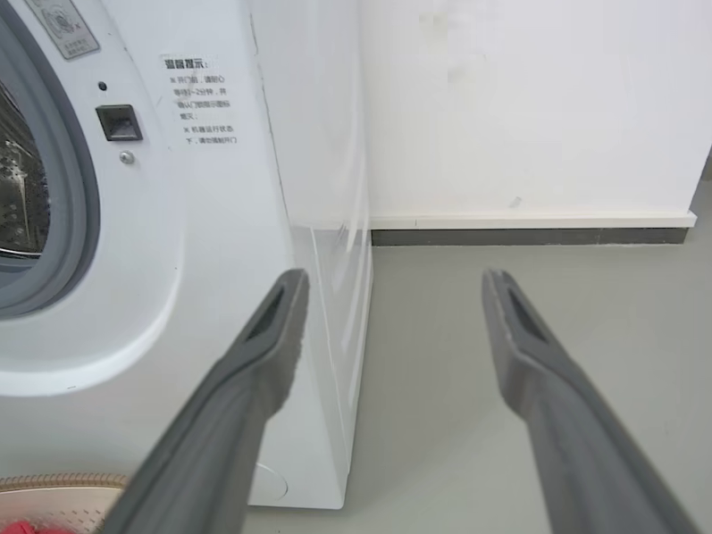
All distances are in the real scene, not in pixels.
Q1. Let me check the distance from the point at (447, 125) to the point at (359, 460). Use a full sentence.
A1. The distance from the point at (447, 125) to the point at (359, 460) is 60.8 cm.

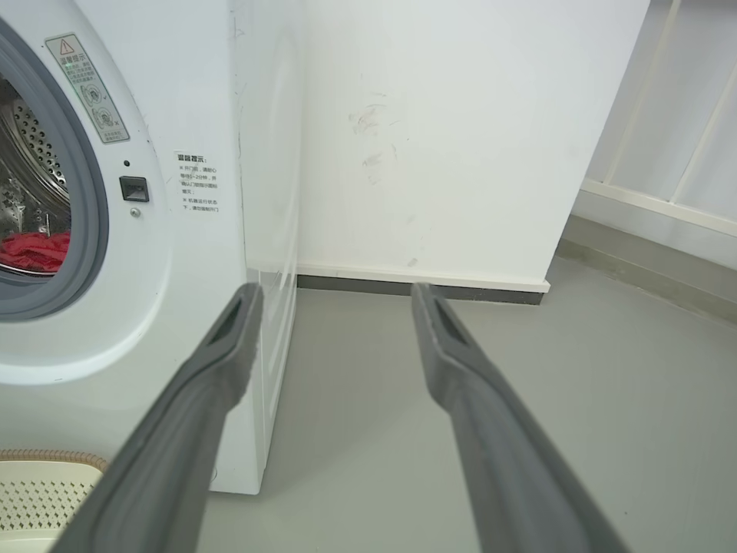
Q2. Let me check the distance from the point at (533, 389) to the point at (192, 81). Use a full sentence.
A2. The distance from the point at (533, 389) to the point at (192, 81) is 84.9 cm.

